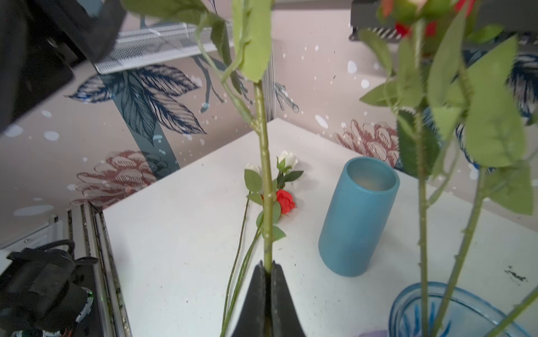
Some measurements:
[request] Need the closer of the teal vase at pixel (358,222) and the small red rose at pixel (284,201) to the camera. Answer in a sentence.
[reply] Between the teal vase at pixel (358,222) and the small red rose at pixel (284,201), the one more in the foreground is the teal vase.
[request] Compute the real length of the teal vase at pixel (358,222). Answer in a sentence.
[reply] Taking its longest dimension, the teal vase at pixel (358,222) measures about 0.218 m.
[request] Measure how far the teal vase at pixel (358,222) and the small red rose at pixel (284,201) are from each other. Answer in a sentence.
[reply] As the crow flies, the teal vase at pixel (358,222) to the small red rose at pixel (284,201) is 0.206 m.
